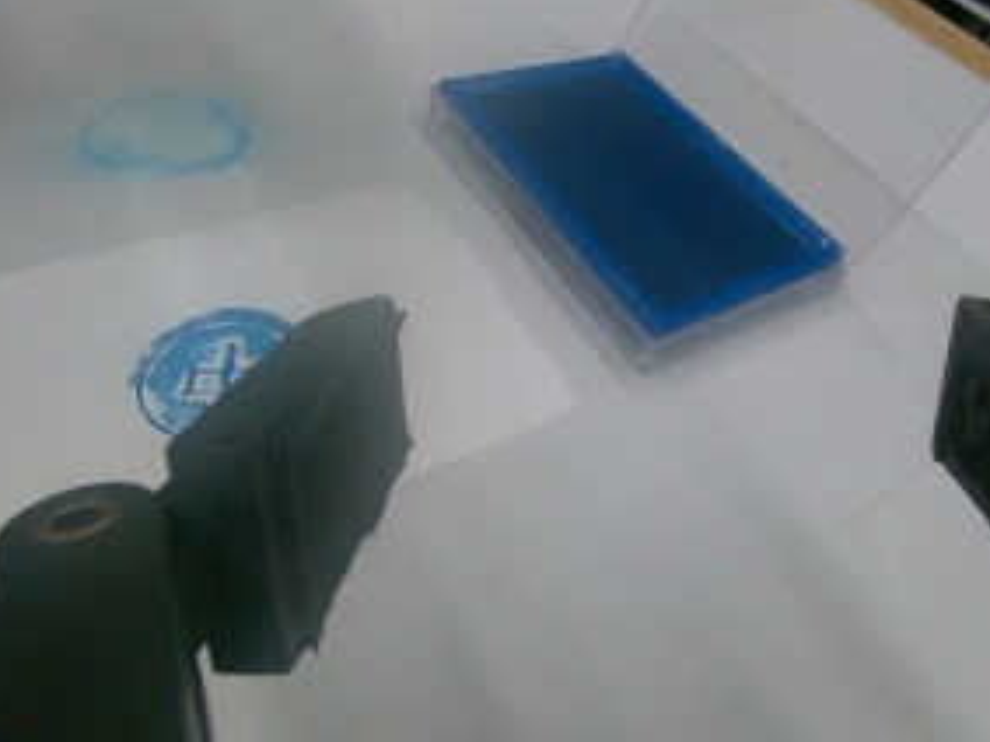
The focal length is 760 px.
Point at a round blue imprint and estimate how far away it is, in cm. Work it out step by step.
Location: (197, 358)
Opposite edges: (141, 411), (251, 308)
Span in pixels = √((251 - 141)² + (411 - 308)²) = 151 px
Real span ≈ 3.8 cm
Depth = focal length × real span / span in pixels = 760 × 3.8 / 151 = 19.1 cm
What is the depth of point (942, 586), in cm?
19.3
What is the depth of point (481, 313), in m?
0.22
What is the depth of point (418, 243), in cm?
23.8
